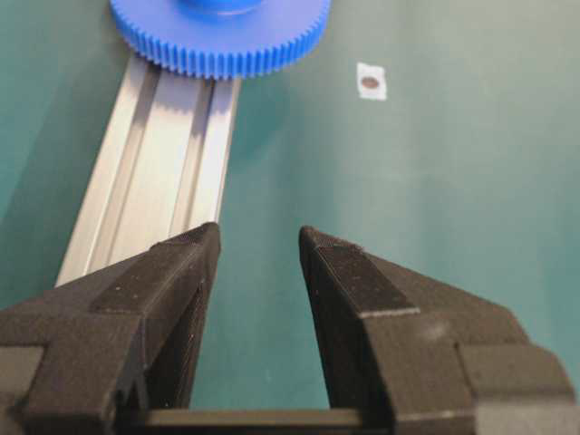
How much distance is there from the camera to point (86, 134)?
31.5 centimetres

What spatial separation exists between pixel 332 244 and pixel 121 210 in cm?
15.6

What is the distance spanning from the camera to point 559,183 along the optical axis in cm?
32.9

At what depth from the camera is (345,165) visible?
32.1 centimetres

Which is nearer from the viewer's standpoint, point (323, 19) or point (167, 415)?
point (167, 415)

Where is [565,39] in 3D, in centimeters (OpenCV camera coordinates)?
(20.6, -12.5, 41.2)

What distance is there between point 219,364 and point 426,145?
0.577 feet

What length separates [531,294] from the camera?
28.4cm

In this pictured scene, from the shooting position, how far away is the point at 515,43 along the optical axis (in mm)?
403

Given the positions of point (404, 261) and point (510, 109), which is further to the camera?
point (510, 109)

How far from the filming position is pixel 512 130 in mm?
351

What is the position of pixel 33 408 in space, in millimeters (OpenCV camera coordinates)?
(-33, 26, 77)

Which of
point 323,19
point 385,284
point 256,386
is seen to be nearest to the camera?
point 385,284

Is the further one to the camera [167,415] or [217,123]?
[217,123]

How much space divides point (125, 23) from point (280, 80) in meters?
0.101

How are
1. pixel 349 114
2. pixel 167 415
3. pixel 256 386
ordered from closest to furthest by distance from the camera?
pixel 167 415
pixel 256 386
pixel 349 114

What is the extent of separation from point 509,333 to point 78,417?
0.213 ft

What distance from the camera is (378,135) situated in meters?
0.336

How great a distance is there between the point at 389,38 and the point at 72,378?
35.5 cm

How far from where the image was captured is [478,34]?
404 mm

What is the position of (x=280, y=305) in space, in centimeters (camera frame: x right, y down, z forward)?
(0.0, 4.3, 26.8)

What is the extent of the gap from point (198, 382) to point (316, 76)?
20.4 centimetres

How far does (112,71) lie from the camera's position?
34.6 centimetres
